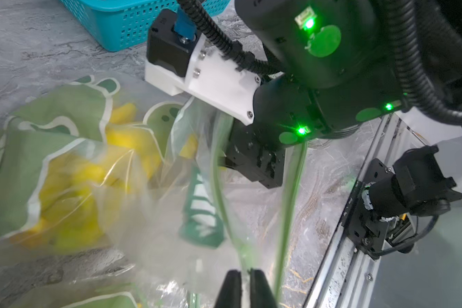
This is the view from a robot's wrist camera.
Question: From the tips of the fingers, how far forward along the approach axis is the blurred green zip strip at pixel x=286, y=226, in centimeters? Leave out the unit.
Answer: 20.8

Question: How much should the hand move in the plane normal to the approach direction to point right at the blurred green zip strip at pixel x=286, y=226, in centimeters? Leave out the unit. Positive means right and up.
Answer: (6.0, -16.7)

